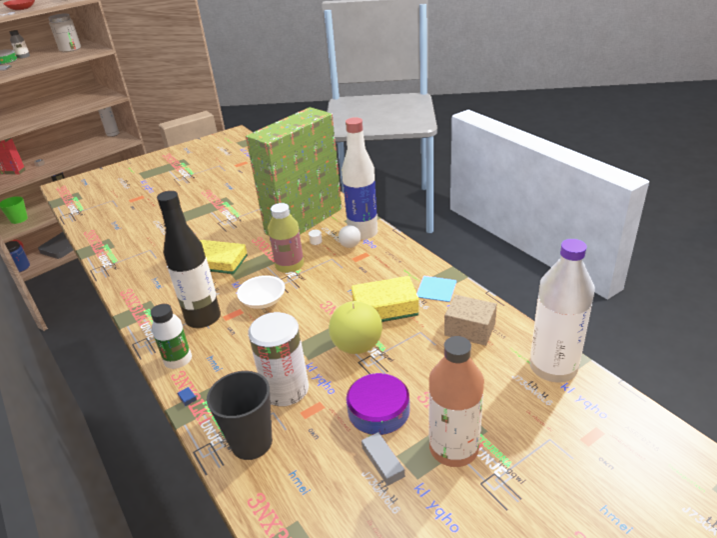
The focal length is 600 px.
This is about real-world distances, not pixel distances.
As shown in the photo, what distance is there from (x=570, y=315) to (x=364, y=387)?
0.29 meters

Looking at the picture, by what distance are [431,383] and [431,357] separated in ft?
0.69

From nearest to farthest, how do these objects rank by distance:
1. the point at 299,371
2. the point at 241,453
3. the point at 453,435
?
the point at 453,435 → the point at 241,453 → the point at 299,371

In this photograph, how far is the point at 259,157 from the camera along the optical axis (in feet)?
3.56

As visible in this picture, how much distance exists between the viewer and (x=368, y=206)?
112.6 cm

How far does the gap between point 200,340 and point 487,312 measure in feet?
1.50

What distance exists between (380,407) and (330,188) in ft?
1.85

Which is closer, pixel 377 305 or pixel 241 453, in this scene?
pixel 241 453

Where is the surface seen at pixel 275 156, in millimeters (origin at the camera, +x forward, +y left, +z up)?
(1071, 149, 201)

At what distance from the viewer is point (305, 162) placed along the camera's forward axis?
1.13 m

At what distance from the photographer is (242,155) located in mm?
1520

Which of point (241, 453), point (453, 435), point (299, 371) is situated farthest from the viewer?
point (299, 371)

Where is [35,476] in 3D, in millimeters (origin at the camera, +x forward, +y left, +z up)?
(565, 302, -194)

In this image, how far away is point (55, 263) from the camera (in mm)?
2506

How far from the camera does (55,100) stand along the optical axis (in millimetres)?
2461

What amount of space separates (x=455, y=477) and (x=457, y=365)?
16.1 cm

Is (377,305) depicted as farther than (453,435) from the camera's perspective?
Yes

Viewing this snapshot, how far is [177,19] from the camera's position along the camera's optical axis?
218.7 cm

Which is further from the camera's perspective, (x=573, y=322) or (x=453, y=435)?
(x=573, y=322)

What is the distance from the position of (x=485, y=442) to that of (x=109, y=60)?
7.439 feet

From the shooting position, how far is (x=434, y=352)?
0.90 meters

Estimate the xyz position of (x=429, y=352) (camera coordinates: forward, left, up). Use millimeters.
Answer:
(899, -108, -126)

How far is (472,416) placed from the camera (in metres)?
0.69
